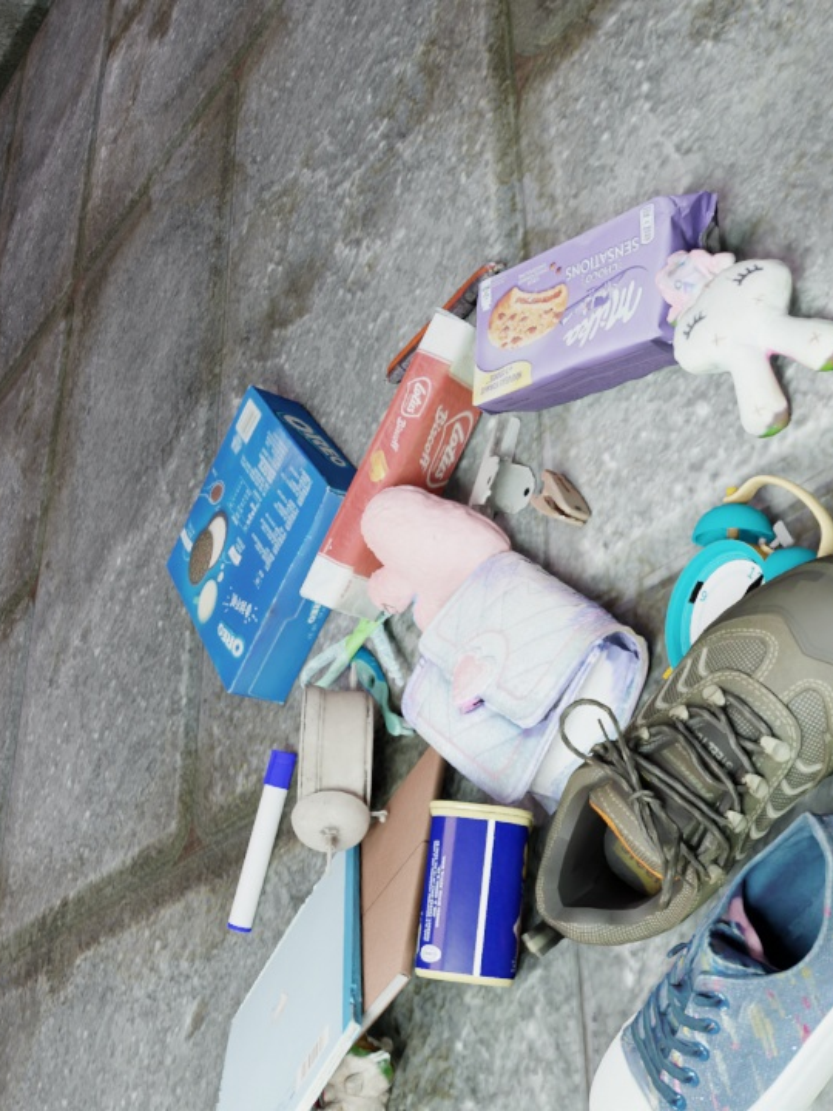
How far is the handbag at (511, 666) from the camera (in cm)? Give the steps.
Edges: (588, 598), (458, 773)
Actual span: about 13.1 cm
Span in the image = sqrt((588 - 458)^2 + (773 - 598)^2) = 218 px
Focal length: about 1420 px
Depth = focal length * actual span / span in the image = 1420 * 13.1 / 218 = 85.3 cm
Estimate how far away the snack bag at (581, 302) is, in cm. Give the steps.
Edges: (474, 362), (716, 248)
Actual span: about 16.9 cm
Span in the image = sqrt((716 - 474)^2 + (362 - 248)^2) = 268 px
Depth = focal length * actual span / span in the image = 1420 * 16.9 / 268 = 89.5 cm
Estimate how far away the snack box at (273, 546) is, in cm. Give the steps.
Edges: (323, 429), (215, 669)
Actual span: about 22.7 cm
Span in the image = sqrt((323 - 215)^2 + (669 - 429)^2) = 263 px
Depth = focal length * actual span / span in the image = 1420 * 22.7 / 263 = 122.6 cm
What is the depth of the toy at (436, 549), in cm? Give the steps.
Edges: (371, 601), (470, 507)
Actual span: about 9.2 cm
Span in the image = sqrt((470 - 371)^2 + (601 - 507)^2) = 137 px
Depth = focal length * actual span / span in the image = 1420 * 9.2 / 137 = 95.4 cm
